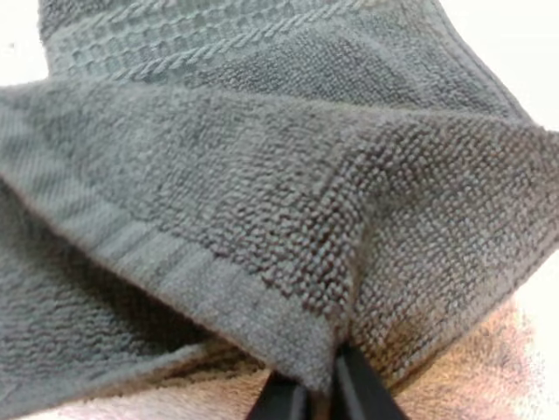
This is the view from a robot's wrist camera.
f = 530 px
1. dist pixel 501,45 to pixel 521,62 in cm?
1.1 cm
2. What's the z-distance of pixel 521,62 from the camera in cm?
21.0 cm
3. Need depth of pixel 545,49 from the camera. I need it in cm.
21.1 cm
4. please estimate depth for pixel 501,45
I need it in cm.
20.8 cm
5. How far is pixel 546,84 from me, looking through this camera in cm?
21.2 cm
